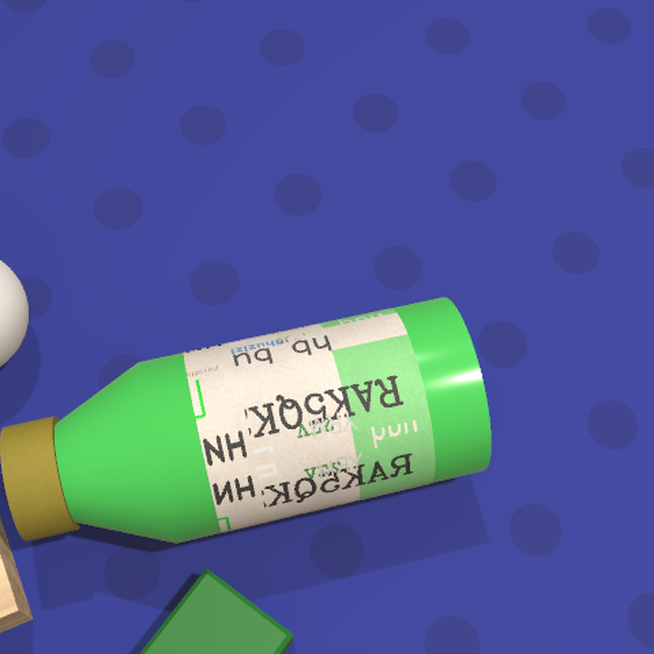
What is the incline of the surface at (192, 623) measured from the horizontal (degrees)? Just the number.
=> 0
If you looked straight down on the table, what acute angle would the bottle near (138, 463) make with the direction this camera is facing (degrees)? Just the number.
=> 73
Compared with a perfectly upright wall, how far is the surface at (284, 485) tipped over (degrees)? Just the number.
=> 35
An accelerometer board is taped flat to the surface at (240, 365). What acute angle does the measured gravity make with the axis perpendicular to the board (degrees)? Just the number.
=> 27
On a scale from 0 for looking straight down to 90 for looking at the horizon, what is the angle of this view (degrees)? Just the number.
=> 22
